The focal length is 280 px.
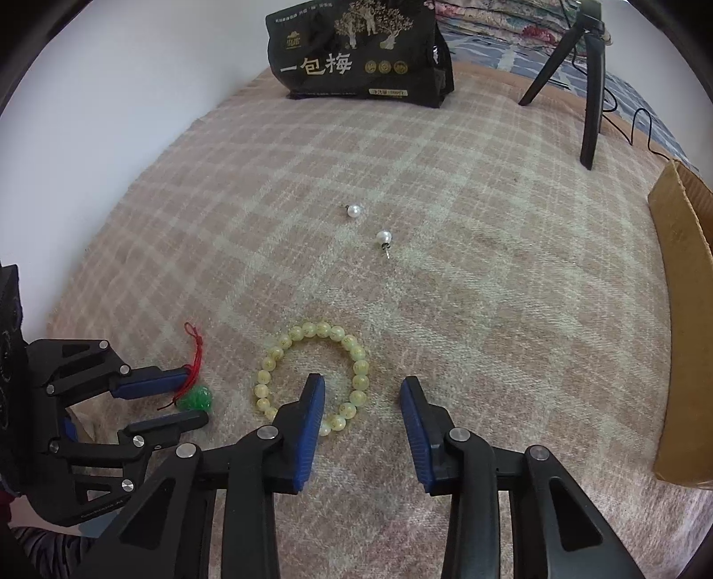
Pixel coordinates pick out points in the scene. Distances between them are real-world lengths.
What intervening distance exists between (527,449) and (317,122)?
0.32m

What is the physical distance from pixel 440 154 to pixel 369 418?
0.655 feet

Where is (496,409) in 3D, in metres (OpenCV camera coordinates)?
(0.066, 0.055, 0.107)

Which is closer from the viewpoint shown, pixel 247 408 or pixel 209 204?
pixel 247 408

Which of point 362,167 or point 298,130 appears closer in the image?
point 362,167

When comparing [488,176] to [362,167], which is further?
[362,167]

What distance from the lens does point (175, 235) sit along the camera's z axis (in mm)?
219

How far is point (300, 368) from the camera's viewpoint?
136 millimetres

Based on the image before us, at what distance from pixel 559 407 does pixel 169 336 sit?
25.0cm

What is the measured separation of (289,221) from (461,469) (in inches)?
7.06

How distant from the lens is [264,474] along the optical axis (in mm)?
60

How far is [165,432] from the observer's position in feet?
0.36

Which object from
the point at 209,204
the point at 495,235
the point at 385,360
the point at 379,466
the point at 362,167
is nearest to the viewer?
the point at 379,466

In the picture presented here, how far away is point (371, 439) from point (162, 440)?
4.60 inches

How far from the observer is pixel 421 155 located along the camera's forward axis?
0.661 feet

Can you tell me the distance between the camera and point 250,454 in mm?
65

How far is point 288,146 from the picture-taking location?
24.6 cm

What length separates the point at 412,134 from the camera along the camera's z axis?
0.22 metres

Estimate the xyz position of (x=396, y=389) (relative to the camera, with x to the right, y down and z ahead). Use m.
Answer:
(0.019, 0.047, 0.122)

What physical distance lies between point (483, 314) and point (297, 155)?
210 mm

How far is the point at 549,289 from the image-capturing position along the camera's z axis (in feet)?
0.42

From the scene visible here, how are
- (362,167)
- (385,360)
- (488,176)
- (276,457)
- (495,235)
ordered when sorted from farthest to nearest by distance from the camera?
(362,167)
(488,176)
(495,235)
(385,360)
(276,457)

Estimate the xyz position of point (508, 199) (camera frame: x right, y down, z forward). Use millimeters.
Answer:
(106, -65, 165)
